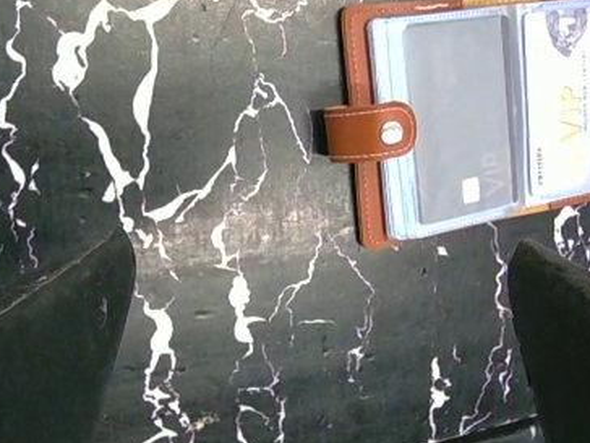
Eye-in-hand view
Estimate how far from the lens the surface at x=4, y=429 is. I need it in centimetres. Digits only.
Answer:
9.6
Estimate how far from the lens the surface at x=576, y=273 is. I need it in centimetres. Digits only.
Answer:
11.4
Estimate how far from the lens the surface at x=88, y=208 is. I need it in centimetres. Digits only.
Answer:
23.7
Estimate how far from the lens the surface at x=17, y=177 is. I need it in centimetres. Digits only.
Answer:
22.7
